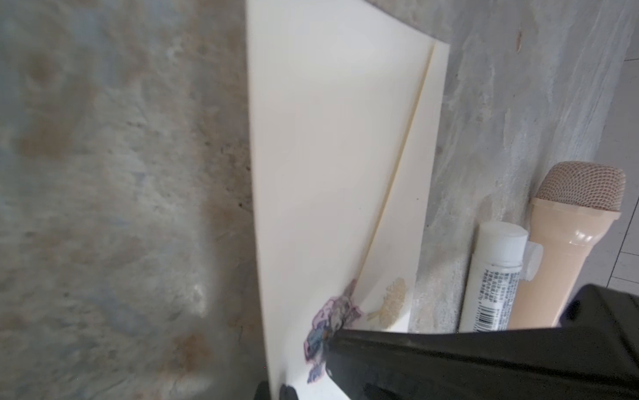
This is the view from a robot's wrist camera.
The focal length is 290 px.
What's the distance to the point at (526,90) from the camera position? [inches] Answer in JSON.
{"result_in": 8.4}
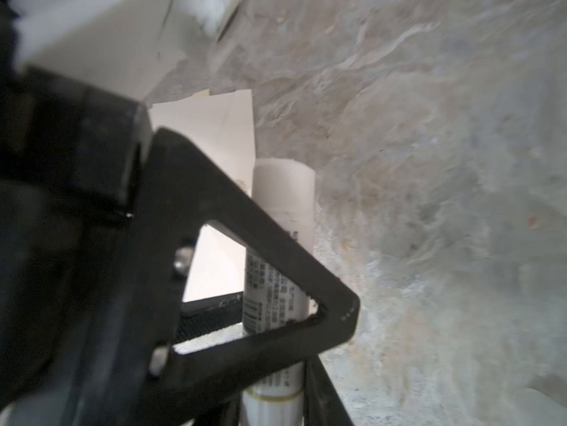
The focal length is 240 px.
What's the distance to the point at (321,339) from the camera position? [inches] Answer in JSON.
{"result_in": 3.0}
